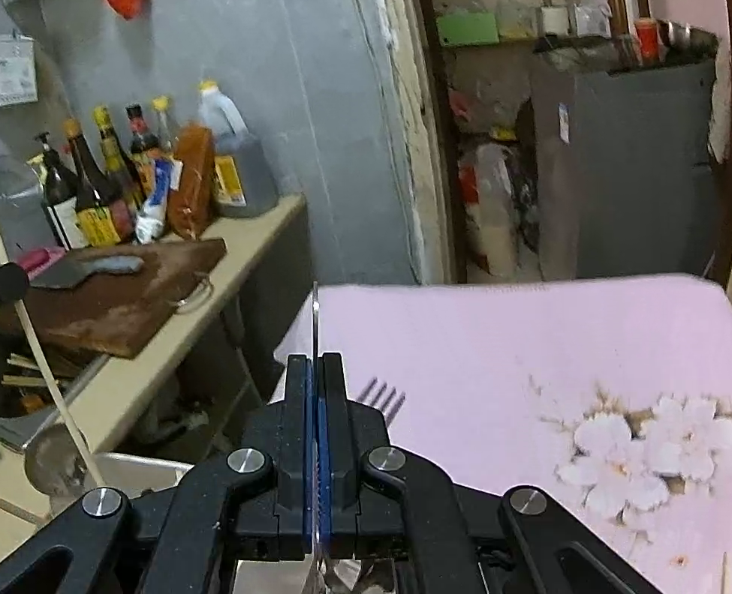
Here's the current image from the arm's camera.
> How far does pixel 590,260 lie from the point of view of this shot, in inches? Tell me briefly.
In this image, the depth of pixel 590,260 is roughly 46.9 inches.
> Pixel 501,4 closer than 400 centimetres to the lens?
Yes.
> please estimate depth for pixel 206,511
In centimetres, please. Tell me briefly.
Looking through the camera, pixel 206,511 is about 6.6 centimetres away.
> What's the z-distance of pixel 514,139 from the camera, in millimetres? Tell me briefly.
Pixel 514,139 appears at a camera distance of 1756 millimetres.
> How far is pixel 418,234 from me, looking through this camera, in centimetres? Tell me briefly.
From where the picture was taken, pixel 418,234 is about 86.8 centimetres away.
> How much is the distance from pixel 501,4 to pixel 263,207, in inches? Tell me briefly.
A straight line from pixel 501,4 to pixel 263,207 would be 61.8 inches long.
